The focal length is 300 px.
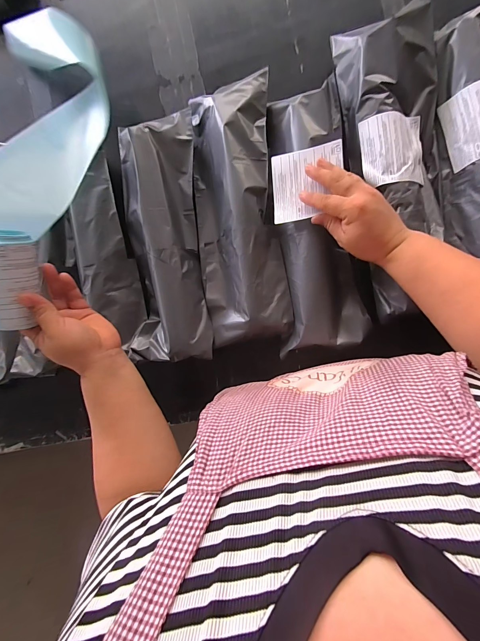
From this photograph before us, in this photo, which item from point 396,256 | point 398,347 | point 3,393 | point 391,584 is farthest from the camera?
point 3,393

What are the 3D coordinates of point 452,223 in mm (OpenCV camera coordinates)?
(307, -140, 423)

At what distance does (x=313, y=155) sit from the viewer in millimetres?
413

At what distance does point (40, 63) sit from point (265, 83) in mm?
394

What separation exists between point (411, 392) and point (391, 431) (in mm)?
42

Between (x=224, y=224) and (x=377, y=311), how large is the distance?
265 mm

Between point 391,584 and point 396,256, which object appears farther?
point 396,256

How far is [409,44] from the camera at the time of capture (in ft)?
1.311

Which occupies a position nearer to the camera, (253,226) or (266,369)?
(253,226)

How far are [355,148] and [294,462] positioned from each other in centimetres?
43.6

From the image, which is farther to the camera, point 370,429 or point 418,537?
point 370,429

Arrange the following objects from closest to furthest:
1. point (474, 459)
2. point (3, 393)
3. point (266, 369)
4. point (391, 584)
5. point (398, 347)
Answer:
point (391, 584) → point (474, 459) → point (398, 347) → point (266, 369) → point (3, 393)

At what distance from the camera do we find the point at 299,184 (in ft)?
1.378

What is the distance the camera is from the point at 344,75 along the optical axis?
438mm

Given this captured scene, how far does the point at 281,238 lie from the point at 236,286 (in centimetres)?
10.2

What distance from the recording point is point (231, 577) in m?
0.182

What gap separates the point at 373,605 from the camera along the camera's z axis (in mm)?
150

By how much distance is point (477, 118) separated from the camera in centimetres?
38.3

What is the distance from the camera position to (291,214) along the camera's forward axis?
16.66 inches

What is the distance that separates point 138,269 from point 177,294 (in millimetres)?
105

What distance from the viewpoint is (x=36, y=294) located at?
0.354m

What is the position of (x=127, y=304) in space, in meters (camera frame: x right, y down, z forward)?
(-0.187, -0.026, 0.500)

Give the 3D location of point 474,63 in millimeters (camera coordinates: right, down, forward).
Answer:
(308, -337, 385)
